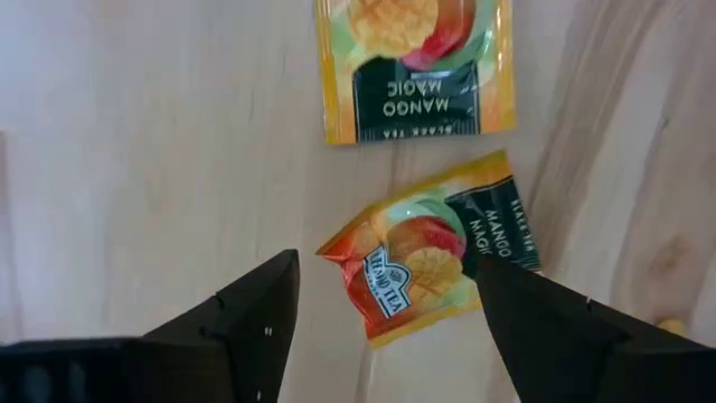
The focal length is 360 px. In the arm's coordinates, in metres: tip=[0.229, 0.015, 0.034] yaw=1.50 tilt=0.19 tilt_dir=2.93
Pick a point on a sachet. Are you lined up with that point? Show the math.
Sachet: at (431, 260)
Spot straight below the gripper: (386, 243)
Error right in the picture: about 0.018 m
Error up in the picture: about -0.007 m
Picture right, in the arm's axes = (cos(yaw), sin(yaw)) = (cos(1.50), sin(1.50)) = (0.071, 0.997)
Picture up, in the arm's axes = (-sin(yaw), cos(yaw)) = (-0.997, 0.071)
Move = error right * picture right + error up * picture up = 0.018 * (0.071, 0.997) + (-0.007) * (-0.997, 0.071) = (0.008, 0.017) m
Goal = tip + move = (0.229, 0.015) + (0.008, 0.017) = (0.237, 0.032) m
Distance to move = sqrt(0.008^2 + 0.017^2) = 0.019 m
Lined up (within 0.02 m)? 0.019 < 0.02, so yes
